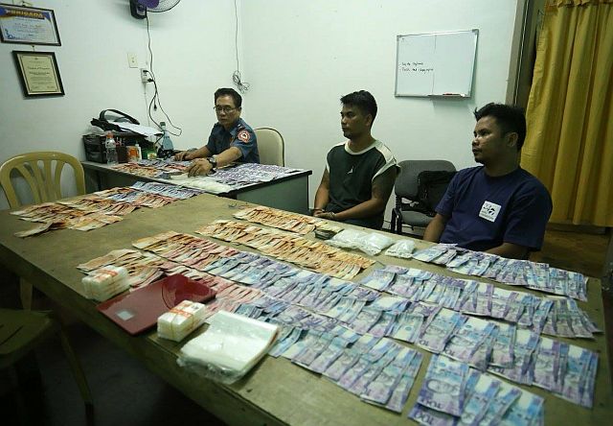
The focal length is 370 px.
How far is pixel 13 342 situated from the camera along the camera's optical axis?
4.22 feet

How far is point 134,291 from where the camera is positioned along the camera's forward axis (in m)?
1.03

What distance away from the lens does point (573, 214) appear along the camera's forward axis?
3270 mm

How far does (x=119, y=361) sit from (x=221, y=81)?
9.86 feet

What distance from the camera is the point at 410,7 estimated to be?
9.94 feet

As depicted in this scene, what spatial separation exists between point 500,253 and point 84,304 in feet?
4.74

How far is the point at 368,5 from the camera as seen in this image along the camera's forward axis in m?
3.21

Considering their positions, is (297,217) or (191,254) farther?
(297,217)

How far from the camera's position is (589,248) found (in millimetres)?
3115

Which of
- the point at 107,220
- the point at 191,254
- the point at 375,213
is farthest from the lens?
the point at 375,213

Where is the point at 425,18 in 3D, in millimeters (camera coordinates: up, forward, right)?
(1547, 2984, 951)

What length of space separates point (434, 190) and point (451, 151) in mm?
610

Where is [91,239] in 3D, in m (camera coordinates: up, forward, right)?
(-0.10, 1.44, -0.83)

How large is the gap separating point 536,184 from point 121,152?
2794 millimetres

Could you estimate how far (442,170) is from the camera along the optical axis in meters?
2.91

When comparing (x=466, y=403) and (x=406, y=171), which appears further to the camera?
(x=406, y=171)

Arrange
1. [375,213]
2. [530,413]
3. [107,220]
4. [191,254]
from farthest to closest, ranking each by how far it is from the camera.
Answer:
[375,213] > [107,220] > [191,254] > [530,413]

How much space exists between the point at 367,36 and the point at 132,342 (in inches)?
125

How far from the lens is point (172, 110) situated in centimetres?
359

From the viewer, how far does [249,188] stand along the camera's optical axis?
2277mm

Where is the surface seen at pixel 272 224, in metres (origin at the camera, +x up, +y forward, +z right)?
(-0.05, 1.59, -0.14)

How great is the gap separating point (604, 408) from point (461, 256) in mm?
633

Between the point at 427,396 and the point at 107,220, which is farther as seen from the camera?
the point at 107,220
